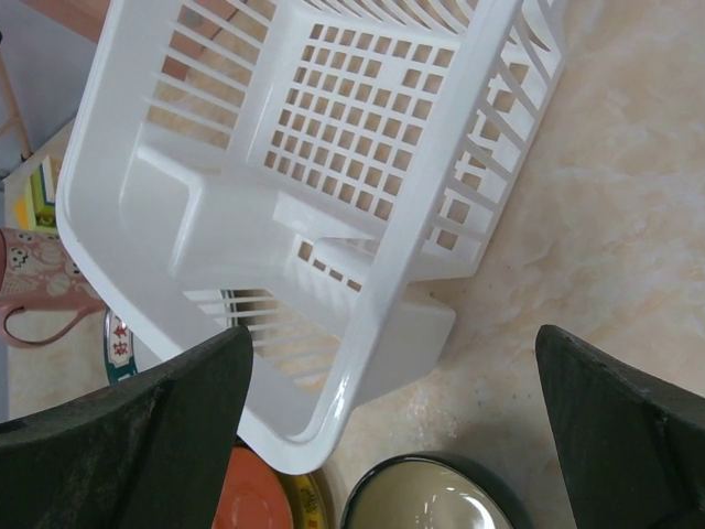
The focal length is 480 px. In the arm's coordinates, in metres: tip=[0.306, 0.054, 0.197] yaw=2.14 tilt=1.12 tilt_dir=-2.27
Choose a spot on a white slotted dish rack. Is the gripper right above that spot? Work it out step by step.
White slotted dish rack: at (291, 176)
Where the gripper would land: (552, 341)
Error right in the image ≈ -0.217 m
Error up in the image ≈ 0.146 m
Image right, in the arm's axes = (cos(yaw), sin(yaw)) = (cos(2.14), sin(2.14)) = (-0.539, 0.842)
Image up, in the arm's axes = (-sin(yaw), cos(yaw)) = (-0.842, -0.539)
Move = error right × image right + error up × image up = -0.217 × (-0.539, 0.842) + 0.146 × (-0.842, -0.539) = (-0.006, -0.261) m
Goal = tip + move = (0.306, 0.054) + (-0.006, -0.261) = (0.300, -0.207) m
Distance to move = √((-0.006)² + (-0.261)²) = 0.261 m
Lined up (within 0.02 m)? 0.261 ≥ 0.02, so no
